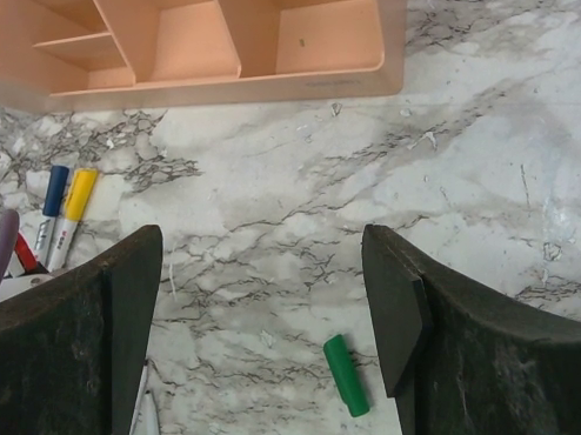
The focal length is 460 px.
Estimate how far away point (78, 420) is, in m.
0.085
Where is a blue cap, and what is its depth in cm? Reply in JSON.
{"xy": [54, 191], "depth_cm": 36.6}
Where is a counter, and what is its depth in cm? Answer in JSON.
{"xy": [516, 128], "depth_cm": 23.4}
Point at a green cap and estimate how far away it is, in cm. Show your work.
Location: (348, 375)
Edge pixels: (331, 338), (360, 415)
Size in the image = sqrt((360 - 331)^2 + (415 - 338)^2) = 82 px
Physical size ≈ 4.1 cm
Distance = focal length * physical size / size in the image = 460 * 4.1 / 82 = 23.0 cm
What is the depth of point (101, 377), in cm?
9.7
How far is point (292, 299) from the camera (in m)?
0.275
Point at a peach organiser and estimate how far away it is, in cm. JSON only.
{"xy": [258, 88], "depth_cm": 27.4}
